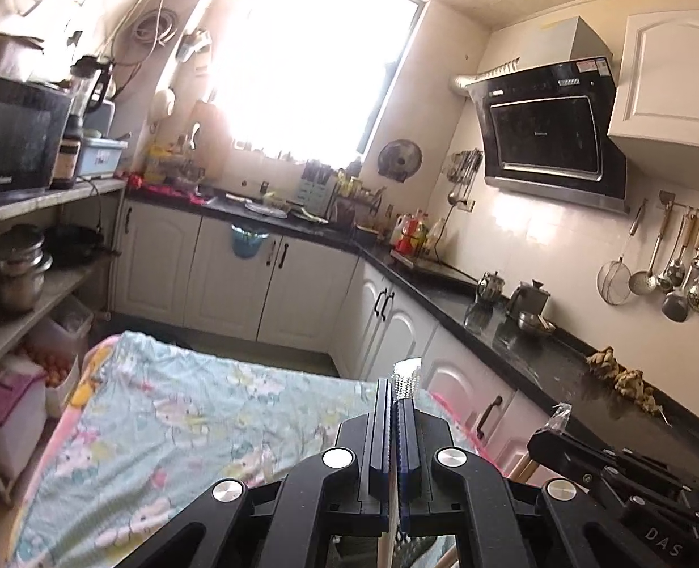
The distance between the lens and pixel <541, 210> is 55.2 inches.
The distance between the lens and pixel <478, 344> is 33.2 inches.
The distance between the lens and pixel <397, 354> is 49.6 inches.
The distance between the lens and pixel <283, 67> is 77.1 inches.
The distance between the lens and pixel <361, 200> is 85.8 inches.
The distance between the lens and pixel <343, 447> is 3.1 inches.
